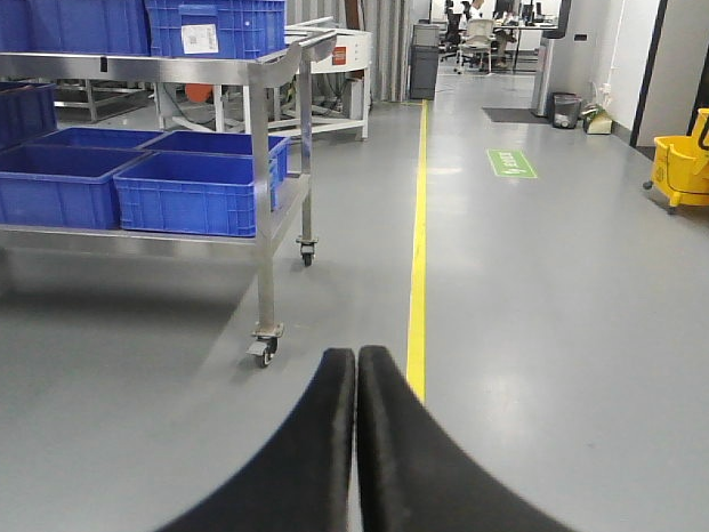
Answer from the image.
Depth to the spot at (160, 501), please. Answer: Around 1297mm.
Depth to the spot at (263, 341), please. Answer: Around 1740mm.
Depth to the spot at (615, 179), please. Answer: Around 3749mm.
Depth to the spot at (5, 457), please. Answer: Around 1303mm.
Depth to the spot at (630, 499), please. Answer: Around 1342mm.
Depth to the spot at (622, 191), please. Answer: Around 3544mm.
